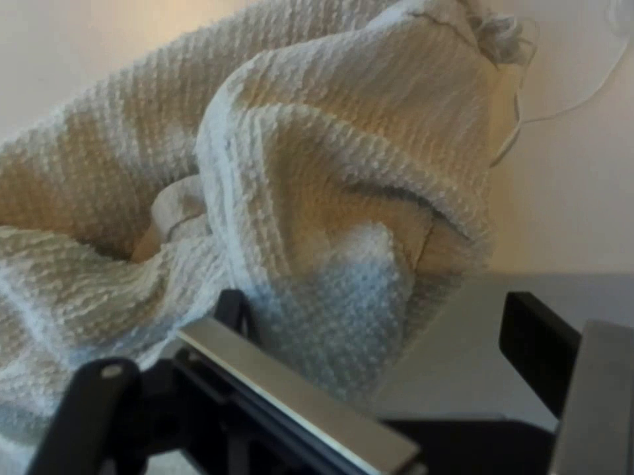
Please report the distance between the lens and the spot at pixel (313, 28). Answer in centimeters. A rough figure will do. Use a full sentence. In camera coordinates, the spot at pixel (313, 28) has a depth of 18 cm.
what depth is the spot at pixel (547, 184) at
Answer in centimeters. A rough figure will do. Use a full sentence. The spot at pixel (547, 184) is at a depth of 21 cm.
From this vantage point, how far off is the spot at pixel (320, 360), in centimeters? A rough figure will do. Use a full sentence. The camera sees the spot at pixel (320, 360) at a depth of 15 cm.
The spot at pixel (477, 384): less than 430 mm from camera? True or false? True.
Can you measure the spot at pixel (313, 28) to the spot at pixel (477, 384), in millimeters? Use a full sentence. The distance of the spot at pixel (313, 28) from the spot at pixel (477, 384) is about 166 mm.
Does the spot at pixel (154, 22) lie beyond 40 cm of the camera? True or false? False.
